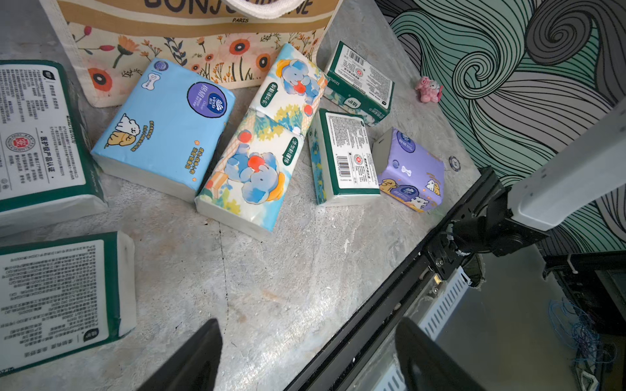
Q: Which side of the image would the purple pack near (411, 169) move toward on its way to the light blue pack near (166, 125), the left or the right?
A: left
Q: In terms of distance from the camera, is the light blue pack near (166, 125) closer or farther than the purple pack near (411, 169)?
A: closer
